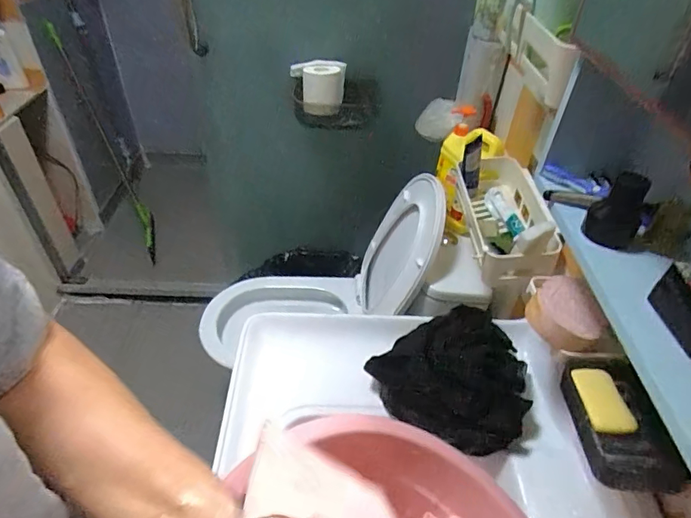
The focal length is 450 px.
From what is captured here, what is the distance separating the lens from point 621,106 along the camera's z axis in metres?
0.469

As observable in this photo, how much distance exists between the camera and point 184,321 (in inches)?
70.83

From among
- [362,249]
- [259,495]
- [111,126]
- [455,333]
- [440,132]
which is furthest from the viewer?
[111,126]

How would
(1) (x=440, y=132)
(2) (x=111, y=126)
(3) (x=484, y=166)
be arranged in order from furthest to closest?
(2) (x=111, y=126), (1) (x=440, y=132), (3) (x=484, y=166)

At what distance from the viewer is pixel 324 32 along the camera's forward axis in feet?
3.708

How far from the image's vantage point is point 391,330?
0.700 metres

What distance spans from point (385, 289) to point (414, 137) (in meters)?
0.432

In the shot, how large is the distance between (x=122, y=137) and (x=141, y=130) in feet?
0.285

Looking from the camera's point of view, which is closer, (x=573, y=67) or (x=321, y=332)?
(x=573, y=67)

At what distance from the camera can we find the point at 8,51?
4.952 ft

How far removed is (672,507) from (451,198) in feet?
2.330

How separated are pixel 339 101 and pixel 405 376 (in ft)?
2.731

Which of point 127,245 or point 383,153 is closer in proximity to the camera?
point 383,153

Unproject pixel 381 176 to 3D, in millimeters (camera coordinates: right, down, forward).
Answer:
(114, -260, 1420)

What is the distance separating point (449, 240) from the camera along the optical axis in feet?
3.570

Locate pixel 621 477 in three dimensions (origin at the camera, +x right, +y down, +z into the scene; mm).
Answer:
(269, 213, 440)

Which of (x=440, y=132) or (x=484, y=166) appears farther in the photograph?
(x=440, y=132)

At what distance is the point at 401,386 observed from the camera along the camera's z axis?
61.6 cm

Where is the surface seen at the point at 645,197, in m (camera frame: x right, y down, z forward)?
(0.308, -0.063, 0.463)

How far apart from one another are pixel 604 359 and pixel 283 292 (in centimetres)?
95.8

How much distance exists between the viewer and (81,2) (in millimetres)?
1741

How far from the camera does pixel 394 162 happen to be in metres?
1.368

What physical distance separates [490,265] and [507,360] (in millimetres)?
164
